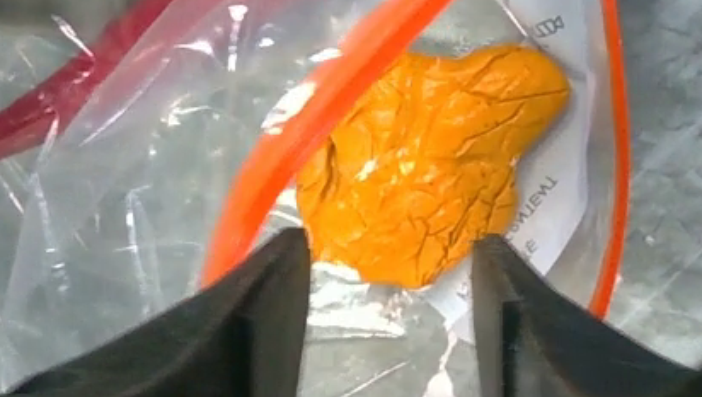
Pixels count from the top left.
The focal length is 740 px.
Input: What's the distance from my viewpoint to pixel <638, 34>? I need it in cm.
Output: 20.6
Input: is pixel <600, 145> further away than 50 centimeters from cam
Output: no
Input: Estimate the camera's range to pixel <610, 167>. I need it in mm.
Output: 211
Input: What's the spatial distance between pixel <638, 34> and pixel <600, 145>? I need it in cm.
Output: 3.4
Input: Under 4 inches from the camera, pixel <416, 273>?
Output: no
